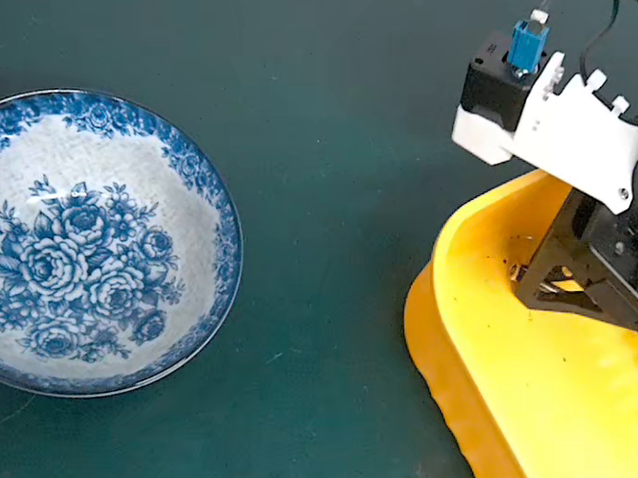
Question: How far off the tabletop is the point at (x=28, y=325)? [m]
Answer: 0.016 meters.

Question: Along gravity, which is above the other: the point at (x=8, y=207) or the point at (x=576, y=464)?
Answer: The point at (x=8, y=207).

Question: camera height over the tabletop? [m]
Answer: 0.292 meters.

